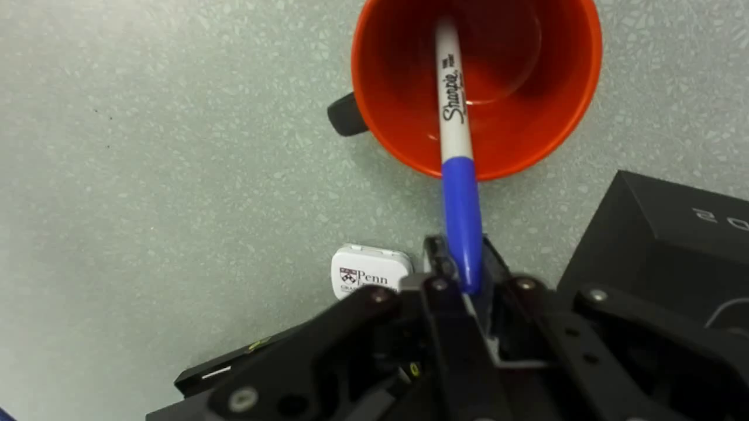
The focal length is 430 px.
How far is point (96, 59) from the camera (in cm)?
30.6
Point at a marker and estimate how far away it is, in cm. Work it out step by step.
Location: (459, 168)
Endpoints: (441, 157), (472, 154)
Size in pixels = sqrt((472 - 441)^2 + (157 - 154)^2) = 31 px
Actual size: about 1.2 cm
Depth = focal length * actual size / size in pixels = 430 * 1.2 / 31 = 16.6 cm
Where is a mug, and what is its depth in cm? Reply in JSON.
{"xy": [531, 50], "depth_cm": 21.5}
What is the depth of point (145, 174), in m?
0.347
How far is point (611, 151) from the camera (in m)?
0.238
